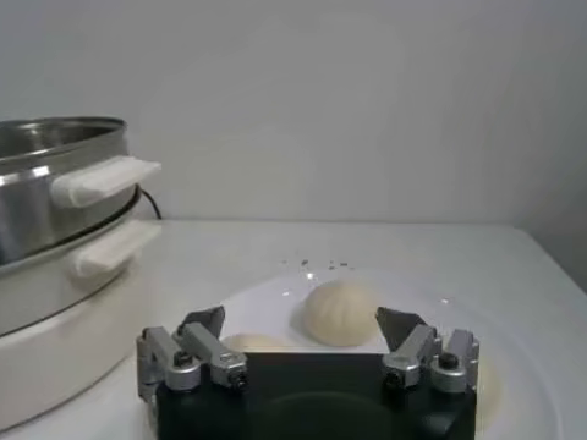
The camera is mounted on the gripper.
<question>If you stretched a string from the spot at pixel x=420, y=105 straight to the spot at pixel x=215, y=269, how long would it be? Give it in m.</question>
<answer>0.374</answer>
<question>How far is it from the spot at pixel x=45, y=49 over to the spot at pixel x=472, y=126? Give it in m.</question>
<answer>0.698</answer>
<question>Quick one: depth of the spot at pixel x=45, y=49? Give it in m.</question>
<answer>0.659</answer>
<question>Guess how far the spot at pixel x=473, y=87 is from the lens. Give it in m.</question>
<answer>0.567</answer>
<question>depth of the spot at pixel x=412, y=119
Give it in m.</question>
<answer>0.596</answer>
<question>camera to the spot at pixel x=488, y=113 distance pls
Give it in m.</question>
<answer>0.575</answer>
